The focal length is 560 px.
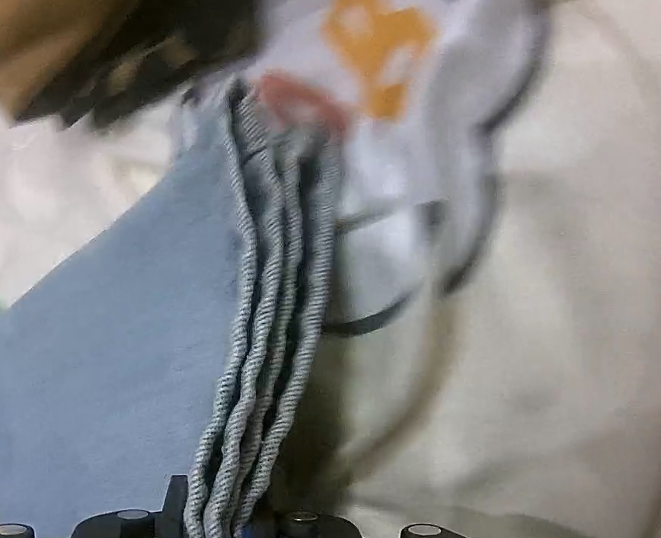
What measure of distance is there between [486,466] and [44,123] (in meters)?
0.277

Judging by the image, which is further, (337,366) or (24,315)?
(24,315)

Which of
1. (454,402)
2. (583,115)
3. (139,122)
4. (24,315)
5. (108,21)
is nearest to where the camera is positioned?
(583,115)

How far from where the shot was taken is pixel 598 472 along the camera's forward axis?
0.331 ft

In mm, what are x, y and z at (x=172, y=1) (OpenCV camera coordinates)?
(-48, -91, 168)

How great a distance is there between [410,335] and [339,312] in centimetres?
1.8

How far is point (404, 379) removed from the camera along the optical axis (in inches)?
5.27

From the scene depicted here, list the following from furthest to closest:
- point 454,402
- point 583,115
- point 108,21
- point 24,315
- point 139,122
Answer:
point 24,315 → point 139,122 → point 108,21 → point 454,402 → point 583,115

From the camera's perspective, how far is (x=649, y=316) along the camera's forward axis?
3.73 inches

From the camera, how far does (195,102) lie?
18.4cm

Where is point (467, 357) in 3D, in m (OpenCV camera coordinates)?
(0.033, 0.020, 0.128)

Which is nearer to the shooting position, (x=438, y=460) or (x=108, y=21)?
(x=438, y=460)

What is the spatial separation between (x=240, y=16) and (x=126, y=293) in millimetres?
106

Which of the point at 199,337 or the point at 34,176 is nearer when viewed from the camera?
the point at 199,337

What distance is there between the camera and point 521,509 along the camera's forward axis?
0.115 meters

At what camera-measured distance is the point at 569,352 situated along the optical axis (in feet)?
0.360

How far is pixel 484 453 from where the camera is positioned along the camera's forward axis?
123 millimetres

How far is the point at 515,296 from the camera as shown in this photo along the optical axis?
0.120 m

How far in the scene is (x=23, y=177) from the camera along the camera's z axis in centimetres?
29.5

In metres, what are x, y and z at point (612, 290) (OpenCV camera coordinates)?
(0.057, 0.002, 0.103)

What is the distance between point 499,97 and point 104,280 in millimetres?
156

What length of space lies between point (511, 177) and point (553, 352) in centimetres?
3.8

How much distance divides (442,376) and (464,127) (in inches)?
2.29
